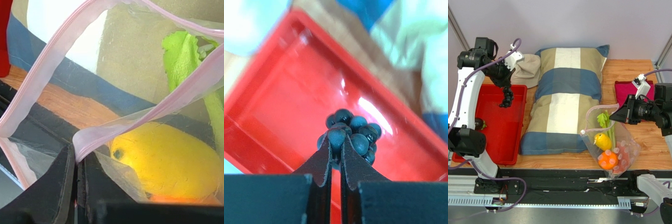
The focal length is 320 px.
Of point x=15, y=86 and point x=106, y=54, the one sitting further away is point x=15, y=86.
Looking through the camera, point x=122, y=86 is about 0.32 metres away.
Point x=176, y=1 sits 0.27 metres from the camera.
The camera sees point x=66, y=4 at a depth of 0.33 metres.
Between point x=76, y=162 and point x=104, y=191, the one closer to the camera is point x=104, y=191.
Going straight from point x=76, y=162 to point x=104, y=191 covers 0.03 metres.
